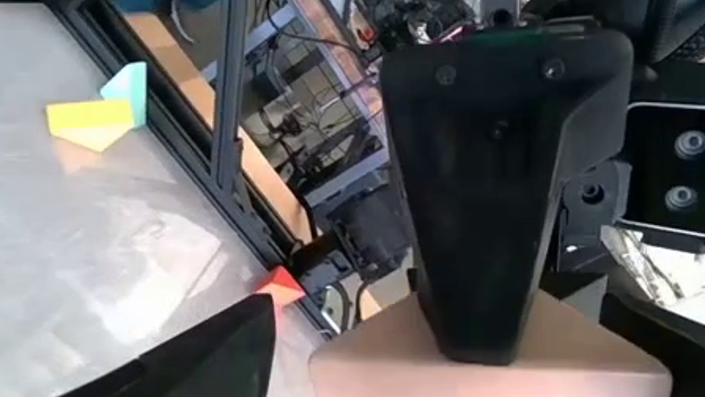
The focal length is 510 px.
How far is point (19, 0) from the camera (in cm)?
43.1
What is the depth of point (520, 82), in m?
0.115
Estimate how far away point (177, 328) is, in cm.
40.0
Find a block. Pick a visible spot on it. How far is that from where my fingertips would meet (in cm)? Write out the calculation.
Where the fingertips would meet: pixel (430, 321), depth ≈ 10.9 cm
Block: pixel (90, 123), depth ≈ 40.4 cm
Forward = object depth - fingertip depth = 40.4 - 10.9 = 29.5 cm
Right of the fingertips ≈ -24.1 cm
Down from the fingertips ≈ -10.6 cm
Distance = √(forward² + right² + down²) = √(29.5² + (-24.1)² + (-10.6)²) = 39.5 cm
